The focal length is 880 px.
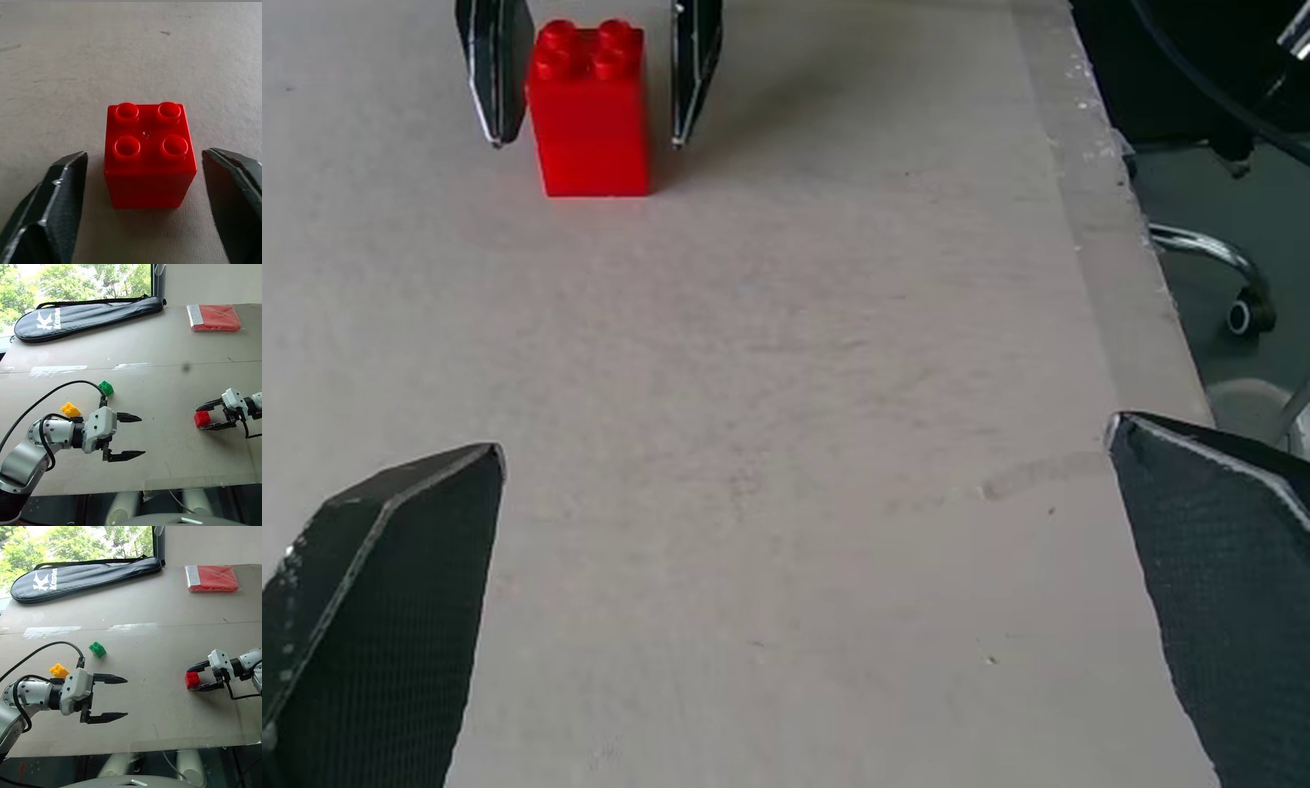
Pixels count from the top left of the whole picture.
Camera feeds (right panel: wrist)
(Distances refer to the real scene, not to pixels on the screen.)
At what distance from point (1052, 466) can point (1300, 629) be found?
0.460 ft

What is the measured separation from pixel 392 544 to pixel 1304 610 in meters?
0.073

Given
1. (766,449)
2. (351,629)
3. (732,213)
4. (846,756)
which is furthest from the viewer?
(732,213)

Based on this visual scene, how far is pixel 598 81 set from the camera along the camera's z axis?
0.236 metres

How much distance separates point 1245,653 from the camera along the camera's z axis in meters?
0.077

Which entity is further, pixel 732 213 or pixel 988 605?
pixel 732 213

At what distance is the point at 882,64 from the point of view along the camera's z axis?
306mm

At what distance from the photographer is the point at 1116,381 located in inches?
8.93

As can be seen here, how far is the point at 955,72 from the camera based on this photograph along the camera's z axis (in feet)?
1.007

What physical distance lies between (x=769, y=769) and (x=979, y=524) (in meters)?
0.072

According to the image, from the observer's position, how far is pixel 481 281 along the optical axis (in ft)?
0.776

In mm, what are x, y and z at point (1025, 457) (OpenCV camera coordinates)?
(57, 15, 211)

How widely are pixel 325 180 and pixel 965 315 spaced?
0.196 metres

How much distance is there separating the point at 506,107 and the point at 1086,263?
0.173 meters

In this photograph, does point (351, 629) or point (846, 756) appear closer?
point (351, 629)

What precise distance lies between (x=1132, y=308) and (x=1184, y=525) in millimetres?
168

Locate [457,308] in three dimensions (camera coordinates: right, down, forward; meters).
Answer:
(-0.089, -0.023, 0.231)

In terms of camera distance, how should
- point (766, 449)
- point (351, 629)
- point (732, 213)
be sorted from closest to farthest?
point (351, 629)
point (766, 449)
point (732, 213)

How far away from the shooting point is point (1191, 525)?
8.7 cm

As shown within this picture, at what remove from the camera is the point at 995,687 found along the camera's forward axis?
0.572ft

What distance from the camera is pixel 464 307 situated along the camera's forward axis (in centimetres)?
23.1

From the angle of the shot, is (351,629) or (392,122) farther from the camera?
(392,122)

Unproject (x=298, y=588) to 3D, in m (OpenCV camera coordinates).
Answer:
(-0.037, 0.015, 0.063)
